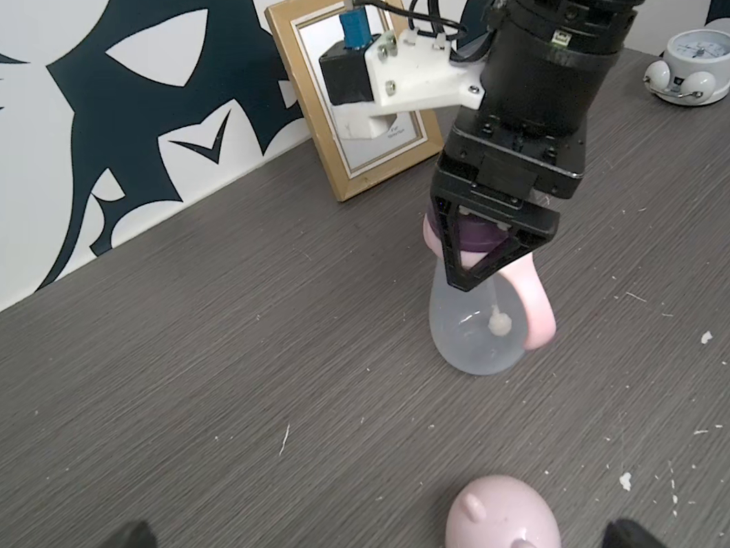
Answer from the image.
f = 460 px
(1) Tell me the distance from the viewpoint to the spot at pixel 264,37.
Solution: 23.0 inches
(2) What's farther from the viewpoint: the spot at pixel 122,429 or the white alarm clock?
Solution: the white alarm clock
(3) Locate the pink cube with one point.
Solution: not in frame
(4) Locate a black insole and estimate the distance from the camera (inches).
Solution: can't see any black insole
